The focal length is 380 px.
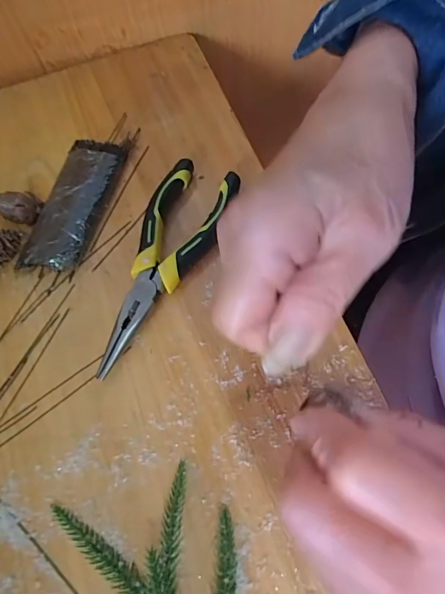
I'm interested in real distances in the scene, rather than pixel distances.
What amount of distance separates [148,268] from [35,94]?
0.217 metres

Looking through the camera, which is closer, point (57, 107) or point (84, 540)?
point (84, 540)

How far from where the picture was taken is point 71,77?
0.336 metres

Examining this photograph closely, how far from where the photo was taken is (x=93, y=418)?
22.5 centimetres

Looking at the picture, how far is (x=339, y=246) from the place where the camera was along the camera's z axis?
5.26 inches

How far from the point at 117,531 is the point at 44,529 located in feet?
0.133

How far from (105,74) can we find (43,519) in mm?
344

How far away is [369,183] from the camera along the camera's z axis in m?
0.133

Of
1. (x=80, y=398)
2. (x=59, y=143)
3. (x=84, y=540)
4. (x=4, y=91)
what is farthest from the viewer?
(x=4, y=91)

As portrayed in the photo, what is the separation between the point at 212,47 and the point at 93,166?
0.648 feet

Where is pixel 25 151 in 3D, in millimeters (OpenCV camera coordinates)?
(-159, -117, 305)

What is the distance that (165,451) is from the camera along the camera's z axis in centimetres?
21.6

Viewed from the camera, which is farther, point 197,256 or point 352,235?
point 197,256

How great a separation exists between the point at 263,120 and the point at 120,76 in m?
0.189

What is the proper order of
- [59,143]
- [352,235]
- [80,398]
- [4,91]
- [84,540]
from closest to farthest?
1. [352,235]
2. [84,540]
3. [80,398]
4. [59,143]
5. [4,91]

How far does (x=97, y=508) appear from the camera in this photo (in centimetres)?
20.6

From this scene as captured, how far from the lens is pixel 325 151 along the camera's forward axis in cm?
13.9

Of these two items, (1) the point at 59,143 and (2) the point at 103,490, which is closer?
(2) the point at 103,490

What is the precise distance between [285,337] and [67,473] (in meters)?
0.158

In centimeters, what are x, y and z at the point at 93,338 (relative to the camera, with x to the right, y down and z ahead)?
(-8.3, 2.7, 24.4)

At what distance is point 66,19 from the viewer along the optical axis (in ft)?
1.027

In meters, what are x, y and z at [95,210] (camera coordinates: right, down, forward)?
(-0.091, -0.062, 0.272)

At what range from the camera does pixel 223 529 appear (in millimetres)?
197
